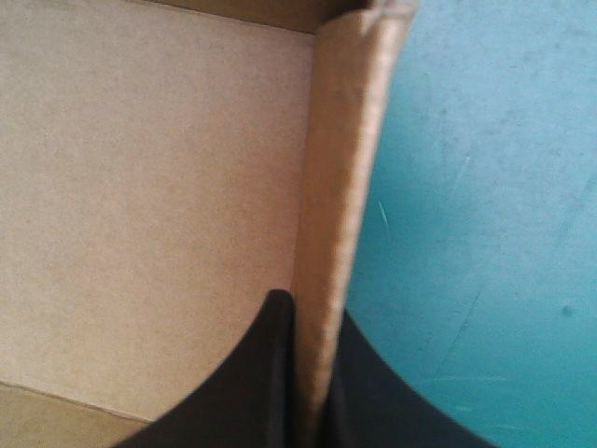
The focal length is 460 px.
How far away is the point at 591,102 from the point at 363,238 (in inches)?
3.47

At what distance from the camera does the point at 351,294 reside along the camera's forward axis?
18.0 centimetres

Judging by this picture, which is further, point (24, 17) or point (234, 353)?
point (24, 17)

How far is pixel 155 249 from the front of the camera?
0.588ft

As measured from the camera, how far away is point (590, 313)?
0.168m

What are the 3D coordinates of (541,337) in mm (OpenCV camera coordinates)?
(91, 50, 173)

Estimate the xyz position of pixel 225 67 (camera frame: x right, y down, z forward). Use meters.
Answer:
(-0.025, -0.046, 0.159)

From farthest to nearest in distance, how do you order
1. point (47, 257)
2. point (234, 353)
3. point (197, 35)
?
point (47, 257)
point (197, 35)
point (234, 353)

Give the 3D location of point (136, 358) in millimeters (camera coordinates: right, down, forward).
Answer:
(-67, 65, 193)

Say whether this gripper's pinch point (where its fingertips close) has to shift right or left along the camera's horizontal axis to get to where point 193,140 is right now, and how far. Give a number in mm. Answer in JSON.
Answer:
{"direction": "left", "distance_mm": 39}

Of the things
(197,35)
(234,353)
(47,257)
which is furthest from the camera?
(47,257)

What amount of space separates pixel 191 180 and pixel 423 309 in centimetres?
10.1

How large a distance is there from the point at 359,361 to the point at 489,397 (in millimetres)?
125

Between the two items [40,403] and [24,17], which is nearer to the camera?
[24,17]

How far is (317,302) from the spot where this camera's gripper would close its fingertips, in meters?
0.018

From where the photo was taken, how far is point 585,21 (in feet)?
0.483

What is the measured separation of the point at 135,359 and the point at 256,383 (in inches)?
5.36

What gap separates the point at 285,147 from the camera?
16.4 cm

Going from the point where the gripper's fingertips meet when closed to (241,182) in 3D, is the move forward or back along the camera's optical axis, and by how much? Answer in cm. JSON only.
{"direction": "forward", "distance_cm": 4.6}

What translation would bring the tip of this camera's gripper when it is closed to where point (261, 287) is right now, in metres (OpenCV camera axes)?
(-0.015, 0.001, 0.056)

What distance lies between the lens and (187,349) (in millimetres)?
189

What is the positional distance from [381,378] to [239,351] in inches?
1.06

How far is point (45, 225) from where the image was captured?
0.183 metres

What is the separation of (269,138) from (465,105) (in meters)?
0.068

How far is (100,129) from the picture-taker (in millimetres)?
170

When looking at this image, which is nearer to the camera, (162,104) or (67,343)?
(162,104)

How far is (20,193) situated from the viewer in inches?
7.12
